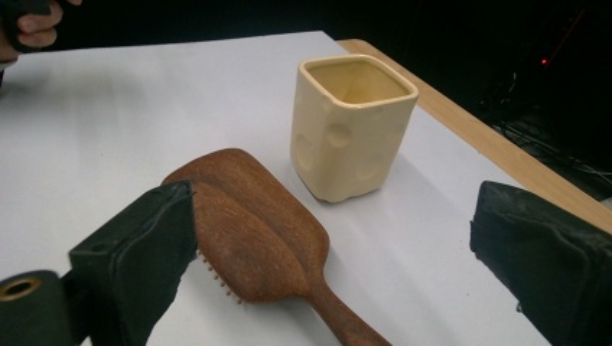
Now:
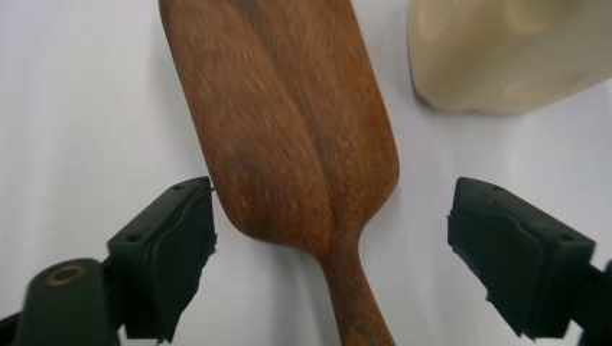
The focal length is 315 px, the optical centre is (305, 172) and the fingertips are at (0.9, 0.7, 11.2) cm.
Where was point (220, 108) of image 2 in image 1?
[214, 233]
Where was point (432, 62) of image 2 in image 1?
[316, 179]
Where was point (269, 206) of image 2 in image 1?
[263, 274]
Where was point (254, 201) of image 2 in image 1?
[253, 274]
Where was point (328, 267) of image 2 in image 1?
[313, 298]
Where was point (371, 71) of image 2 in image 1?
[287, 190]
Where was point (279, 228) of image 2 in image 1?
[274, 285]
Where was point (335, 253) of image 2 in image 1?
[313, 287]
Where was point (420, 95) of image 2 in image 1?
[320, 199]
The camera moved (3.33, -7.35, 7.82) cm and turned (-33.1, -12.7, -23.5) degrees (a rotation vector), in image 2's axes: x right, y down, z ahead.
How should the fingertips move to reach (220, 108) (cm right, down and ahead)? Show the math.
In image 1: (214, 233)
Lens distortion: small
Without the rotation = (214, 233) rotated by (33.1, 12.7, 23.5) degrees = (304, 20)
Disparity in y = 20 − 108 = -88 px
Pixels from centre = 20 − 172 = -152 px
Depth = (focal length × move down − pixels from centre × move ahead) ÷ disparity = (315 × (-7.35) − (-152) × 7.82) ÷ (-88) = (-2315.25 − (-1188.64)) ÷ (-88) = -1126.61 ÷ (-88) = 12.8 cm
Right of the camera = (x − centre x) × depth ÷ focal length = (220 − 305) × 12.8 ÷ 315 = -3.5 cm
Down from the camera = (y − centre y) × depth ÷ focal length = (108 − 172) × 12.8 ÷ 315 = -2.6 cm
Offset = (right, down, depth) − fingertips = (-3.5, -2.6, 12.8) − (0.9, 0.7, 11.2) = (-4.4, -3.3, 1.6) cm
If I closed now, would that point be between the fingertips? no
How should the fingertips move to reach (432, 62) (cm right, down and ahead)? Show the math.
In image 1: (316, 179)
Lens distortion: small
Without the rotation = (316, 179) rotated by (33.1, 12.7, 23.5) degrees = (434, 0)
Disparity in y = 0 − 62 = -62 px
Pixels from centre = 0 − 172 = -172 px
Depth = (focal length × move down − pixels from centre × move ahead) ÷ disparity = (315 × (-7.35) − (-172) × 7.82) ÷ (-62) = (-2315.25 − (-1345.04)) ÷ (-62) = -970.21 ÷ (-62) = 15.6 cm
Right of the camera = (x − centre x) × depth ÷ focal length = (432 − 305) × 15.6 ÷ 315 = 6.3 cm
Down from the camera = (y − centre y) × depth ÷ focal length = (62 − 172) × 15.6 ÷ 315 = -5.4 cm
Offset = (right, down, depth) − fingertips = (6.3, -5.4, 15.6) − (0.9, 0.7, 11.2) = (5.4, -6.1, 4.4) cm
If I closed now, would that point be between the fingertips? no
